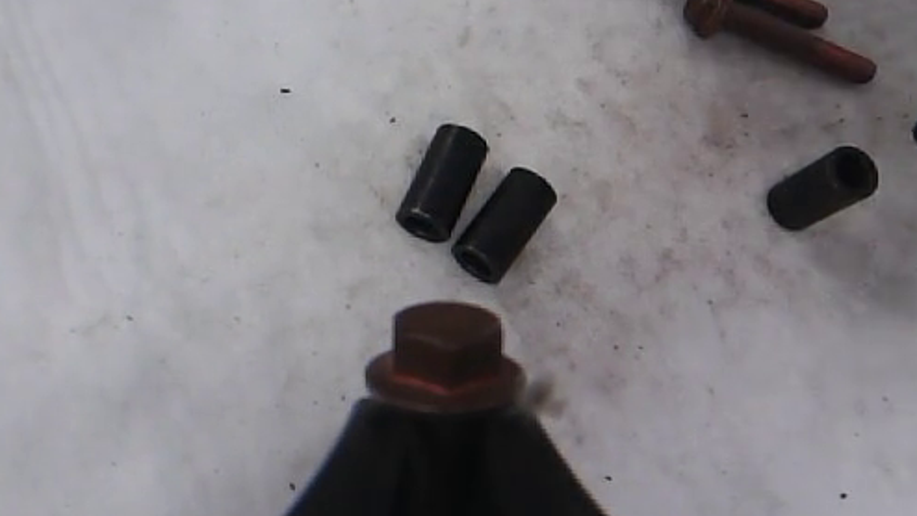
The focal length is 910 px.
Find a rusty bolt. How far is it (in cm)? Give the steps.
Location: (448, 362)
Edges: (444, 303), (444, 411)
Size in pixels = 411 − 303 = 108 px
Actual size ≈ 1.3 cm
Depth = focal length × actual size ÷ size in pixels = 910 × 1.3 ÷ 108 = 11.0 cm
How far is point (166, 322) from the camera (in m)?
0.257
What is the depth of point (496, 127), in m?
0.303
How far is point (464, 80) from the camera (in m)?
0.306
